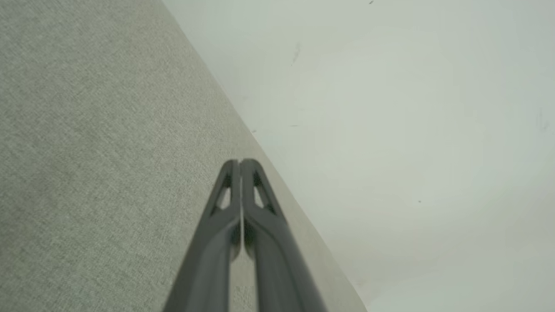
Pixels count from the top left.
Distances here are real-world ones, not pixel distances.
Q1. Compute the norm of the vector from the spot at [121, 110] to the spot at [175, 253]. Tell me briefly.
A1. ~10.4 centimeters

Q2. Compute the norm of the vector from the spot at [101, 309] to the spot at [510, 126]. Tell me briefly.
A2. ~71.7 centimeters

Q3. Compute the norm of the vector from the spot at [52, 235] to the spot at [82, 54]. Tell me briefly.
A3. ~11.9 centimeters

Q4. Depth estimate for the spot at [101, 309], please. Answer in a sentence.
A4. It's roughly 14.8 centimeters from the lens.

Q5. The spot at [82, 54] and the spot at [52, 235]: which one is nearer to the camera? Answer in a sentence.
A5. That would be the spot at [52, 235].

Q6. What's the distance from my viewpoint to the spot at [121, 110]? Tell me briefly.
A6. 20.0 centimeters.

